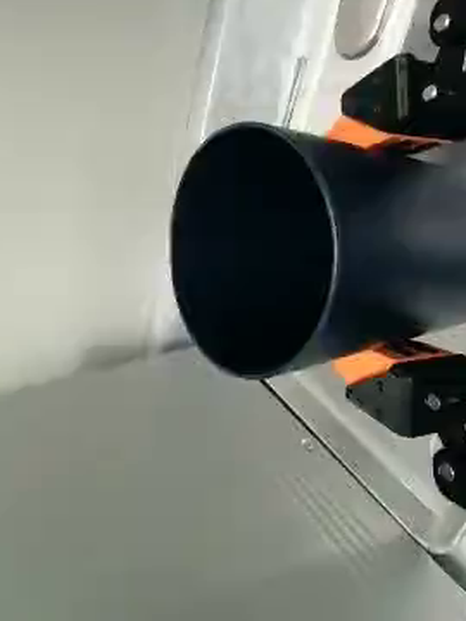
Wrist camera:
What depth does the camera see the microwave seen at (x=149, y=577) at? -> About 29.6 cm.
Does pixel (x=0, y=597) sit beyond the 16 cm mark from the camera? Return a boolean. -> True
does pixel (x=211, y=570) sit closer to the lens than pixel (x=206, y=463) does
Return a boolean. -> True
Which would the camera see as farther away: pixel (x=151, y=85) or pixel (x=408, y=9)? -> Pixel (x=151, y=85).
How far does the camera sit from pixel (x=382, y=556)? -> About 34.3 cm.
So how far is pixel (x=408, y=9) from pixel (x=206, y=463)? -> About 42.5 cm.
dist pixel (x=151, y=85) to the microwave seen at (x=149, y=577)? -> About 39.8 cm.
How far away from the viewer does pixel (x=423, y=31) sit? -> About 32.3 cm.
